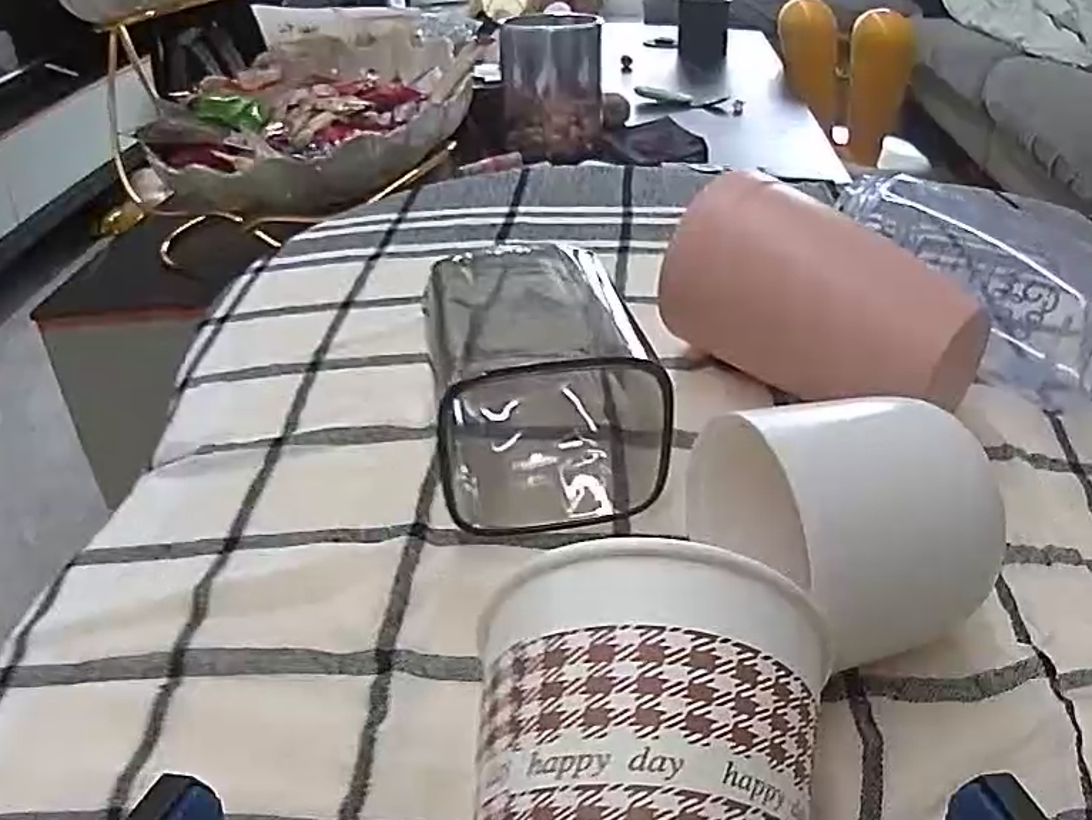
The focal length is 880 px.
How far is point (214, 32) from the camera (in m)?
2.02
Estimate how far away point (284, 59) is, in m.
0.72
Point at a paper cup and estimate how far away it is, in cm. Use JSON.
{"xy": [647, 733], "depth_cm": 13.5}
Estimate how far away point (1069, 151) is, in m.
1.16
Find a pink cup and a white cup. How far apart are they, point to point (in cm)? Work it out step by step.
Pink cup: at (774, 283), depth ≈ 28.4 cm
White cup: at (868, 501), depth ≈ 18.4 cm
Gap in the image plane ≈ 7.8 cm
Depth gap = 28.4 − 18.4 = 10.0 cm
Total distance = √(gap in the image plane² + depth gap²) = √(7.8² + 10.0²) = 12.7 cm
